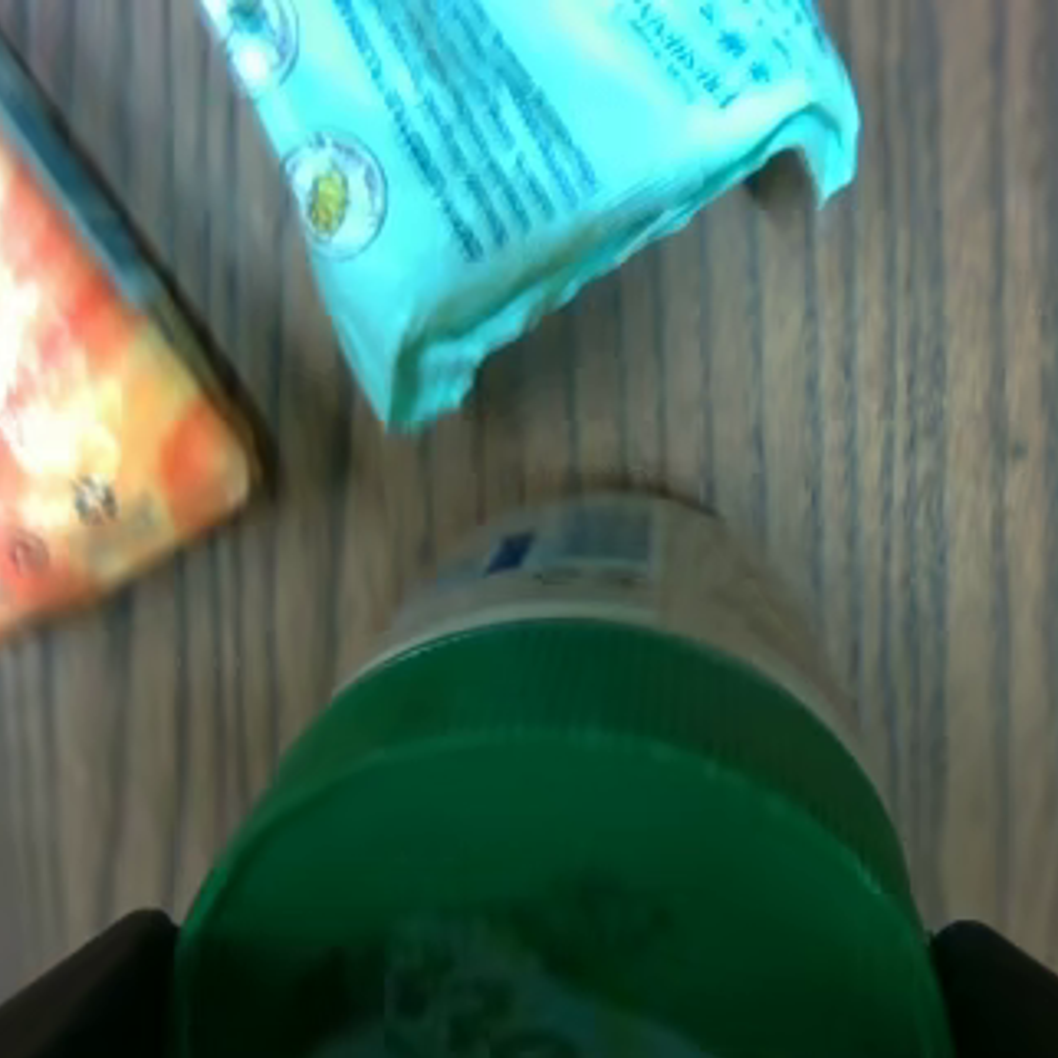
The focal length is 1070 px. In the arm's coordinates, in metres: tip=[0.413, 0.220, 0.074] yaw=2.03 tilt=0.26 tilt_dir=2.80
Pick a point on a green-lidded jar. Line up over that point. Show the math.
Green-lidded jar: at (553, 967)
Where the gripper would land: (583, 978)
Error right in the image ~ -0.005 m
Error up in the image ~ 0.011 m
Image right, in the arm's axes = (cos(yaw), sin(yaw)) = (cos(2.03), sin(2.03)) = (-0.443, 0.896)
Image up, in the arm's axes = (-sin(yaw), cos(yaw)) = (-0.896, -0.443)
Move = error right * image right + error up * image up = -0.005 * (-0.443, 0.896) + 0.011 * (-0.896, -0.443) = (-0.008, -0.009) m
Target = tip + move = (0.413, 0.220) + (-0.008, -0.009) = (0.405, 0.211) m
Length of the move = sqrt((-0.008)**2 + (-0.009)**2) = 0.012 m
Lined up to begin with (within 0.02 m)? 0.012 < 0.02, so yes
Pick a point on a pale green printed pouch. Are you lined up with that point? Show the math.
Pale green printed pouch: at (510, 133)
Where the gripper would land: (583, 978)
Error right in the image ~ 0.001 m
Error up in the image ~ 0.078 m
Image right, in the arm's axes = (cos(yaw), sin(yaw)) = (cos(2.03), sin(2.03)) = (-0.443, 0.896)
Image up, in the arm's axes = (-sin(yaw), cos(yaw)) = (-0.896, -0.443)
Move = error right * image right + error up * image up = 0.001 * (-0.443, 0.896) + 0.078 * (-0.896, -0.443) = (-0.070, -0.034) m
Target = tip + move = (0.413, 0.220) + (-0.070, -0.034) = (0.343, 0.186) m
Length of the move = sqrt((-0.070)**2 + (-0.034)**2) = 0.078 m
Lined up (within 0.02 m)? 0.078 >= 0.02, so no
